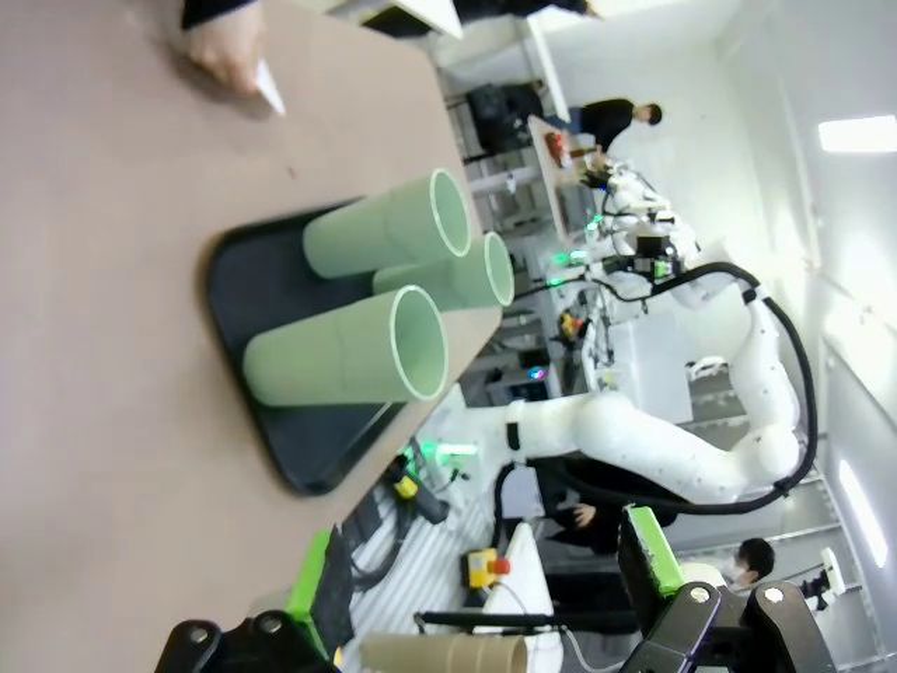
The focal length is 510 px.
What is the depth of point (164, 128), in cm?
36.0
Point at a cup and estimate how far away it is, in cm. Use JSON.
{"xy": [415, 223], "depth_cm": 45.3}
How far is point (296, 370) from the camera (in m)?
0.39
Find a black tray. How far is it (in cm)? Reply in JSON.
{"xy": [262, 288], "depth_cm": 45.3}
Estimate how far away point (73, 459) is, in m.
0.26
